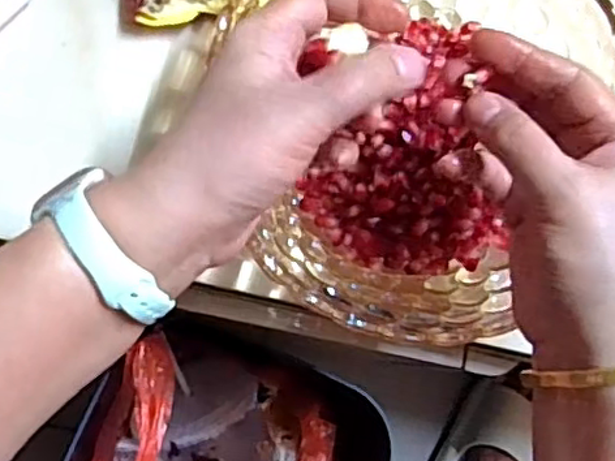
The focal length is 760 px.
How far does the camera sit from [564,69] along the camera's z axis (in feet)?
1.10

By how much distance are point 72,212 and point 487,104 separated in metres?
0.18

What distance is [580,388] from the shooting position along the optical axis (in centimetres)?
31.4

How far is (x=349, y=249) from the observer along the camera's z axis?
1.411ft

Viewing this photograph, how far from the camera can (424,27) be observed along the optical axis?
0.46 metres

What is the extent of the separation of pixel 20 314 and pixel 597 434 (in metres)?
0.23

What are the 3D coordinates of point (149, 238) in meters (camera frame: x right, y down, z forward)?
(-0.060, 0.004, 0.289)

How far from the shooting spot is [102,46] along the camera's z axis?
44.9 cm

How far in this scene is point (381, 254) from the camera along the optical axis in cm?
43.1

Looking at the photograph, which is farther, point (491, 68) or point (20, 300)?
point (491, 68)

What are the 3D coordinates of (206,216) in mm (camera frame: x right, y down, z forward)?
(-39, -5, 294)

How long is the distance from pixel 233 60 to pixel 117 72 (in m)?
0.16

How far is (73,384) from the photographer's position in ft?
1.01

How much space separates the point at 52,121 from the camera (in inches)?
17.24

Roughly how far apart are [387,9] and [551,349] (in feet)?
0.54

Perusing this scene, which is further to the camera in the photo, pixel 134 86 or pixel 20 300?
pixel 134 86

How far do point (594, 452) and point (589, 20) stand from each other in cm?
24.0

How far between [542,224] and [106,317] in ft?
0.58

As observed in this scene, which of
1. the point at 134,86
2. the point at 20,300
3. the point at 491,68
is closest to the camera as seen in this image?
the point at 20,300

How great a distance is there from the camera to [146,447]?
19.22 inches

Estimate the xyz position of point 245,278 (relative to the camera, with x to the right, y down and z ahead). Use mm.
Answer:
(-36, 28, 443)

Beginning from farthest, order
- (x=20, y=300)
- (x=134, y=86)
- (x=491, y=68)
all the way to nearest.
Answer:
(x=134, y=86)
(x=491, y=68)
(x=20, y=300)
